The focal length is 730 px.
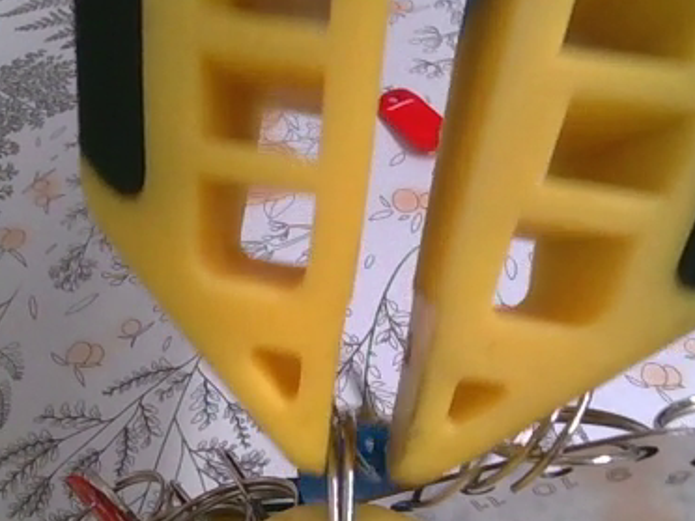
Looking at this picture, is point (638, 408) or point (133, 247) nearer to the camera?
point (133, 247)

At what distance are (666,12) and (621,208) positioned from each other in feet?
0.054

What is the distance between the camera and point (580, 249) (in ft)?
0.237

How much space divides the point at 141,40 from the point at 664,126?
0.045 m

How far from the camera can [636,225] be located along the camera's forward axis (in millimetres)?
64

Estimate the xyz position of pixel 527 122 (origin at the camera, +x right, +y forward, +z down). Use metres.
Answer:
(0.015, 0.061, -0.011)

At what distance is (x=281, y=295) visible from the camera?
0.224 ft

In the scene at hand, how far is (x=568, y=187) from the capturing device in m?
0.063

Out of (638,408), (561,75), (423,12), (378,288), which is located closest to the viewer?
(561,75)

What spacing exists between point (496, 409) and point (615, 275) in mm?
18

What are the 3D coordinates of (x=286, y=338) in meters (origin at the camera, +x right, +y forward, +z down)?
(-0.006, 0.070, 0.008)

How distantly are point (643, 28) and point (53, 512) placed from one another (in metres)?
0.221

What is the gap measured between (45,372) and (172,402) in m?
0.049

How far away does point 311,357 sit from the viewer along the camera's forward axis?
71 mm

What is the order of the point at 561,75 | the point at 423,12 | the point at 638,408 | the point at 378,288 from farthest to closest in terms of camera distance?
the point at 423,12
the point at 378,288
the point at 638,408
the point at 561,75

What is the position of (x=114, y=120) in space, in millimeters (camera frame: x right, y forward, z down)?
(-20, 63, -12)

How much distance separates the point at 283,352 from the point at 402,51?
12.58 inches

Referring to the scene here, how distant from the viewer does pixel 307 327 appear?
6.9 centimetres

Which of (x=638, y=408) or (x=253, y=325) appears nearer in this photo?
(x=253, y=325)

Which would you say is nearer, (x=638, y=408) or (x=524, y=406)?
(x=524, y=406)

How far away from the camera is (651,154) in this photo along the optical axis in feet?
0.213

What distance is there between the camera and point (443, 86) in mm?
349

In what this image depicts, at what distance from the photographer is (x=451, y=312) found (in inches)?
2.69
